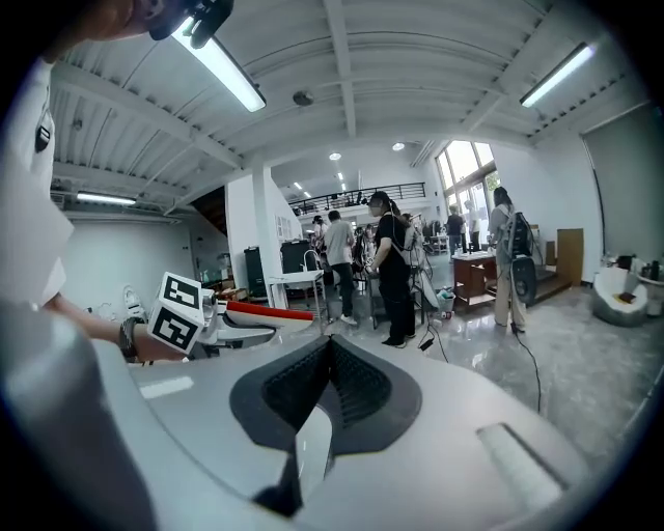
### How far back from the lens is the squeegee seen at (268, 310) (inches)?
10

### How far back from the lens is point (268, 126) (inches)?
67

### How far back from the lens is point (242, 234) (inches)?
113

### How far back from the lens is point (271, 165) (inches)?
92

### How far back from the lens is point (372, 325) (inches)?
82

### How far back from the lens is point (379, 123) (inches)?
73

